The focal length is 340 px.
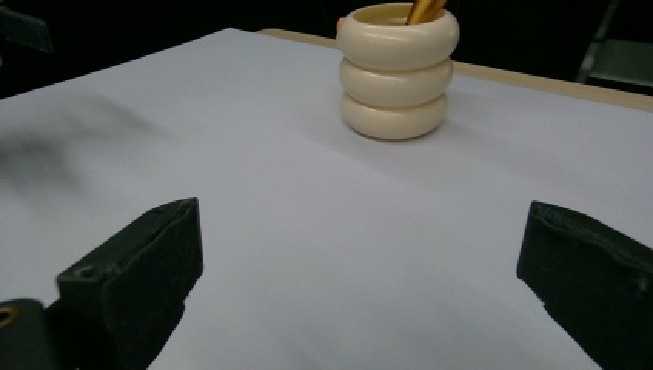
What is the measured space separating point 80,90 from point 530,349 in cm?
57.7

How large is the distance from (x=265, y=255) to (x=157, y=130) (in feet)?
0.73

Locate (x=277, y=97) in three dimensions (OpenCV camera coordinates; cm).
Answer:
(-5.5, -10.3, 39.1)

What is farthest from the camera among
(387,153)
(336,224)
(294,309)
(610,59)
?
(610,59)

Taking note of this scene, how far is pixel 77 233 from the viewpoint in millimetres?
246

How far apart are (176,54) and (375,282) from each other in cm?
53.0

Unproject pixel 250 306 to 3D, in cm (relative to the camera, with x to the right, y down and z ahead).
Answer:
(-4.3, 6.8, 18.9)

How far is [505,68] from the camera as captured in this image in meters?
1.34

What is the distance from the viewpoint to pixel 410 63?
0.845 ft

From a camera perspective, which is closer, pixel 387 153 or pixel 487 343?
pixel 487 343

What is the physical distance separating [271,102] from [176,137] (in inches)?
4.39

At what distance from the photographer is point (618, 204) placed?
0.22 metres

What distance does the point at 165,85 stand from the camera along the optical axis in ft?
1.48

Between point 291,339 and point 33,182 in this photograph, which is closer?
point 291,339

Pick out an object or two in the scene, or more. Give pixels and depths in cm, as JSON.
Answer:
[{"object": "holder", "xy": [398, 70], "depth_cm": 26.2}]

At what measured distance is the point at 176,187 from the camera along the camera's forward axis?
0.28 m

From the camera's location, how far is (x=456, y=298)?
182 millimetres

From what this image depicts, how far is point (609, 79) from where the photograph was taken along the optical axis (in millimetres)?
1218
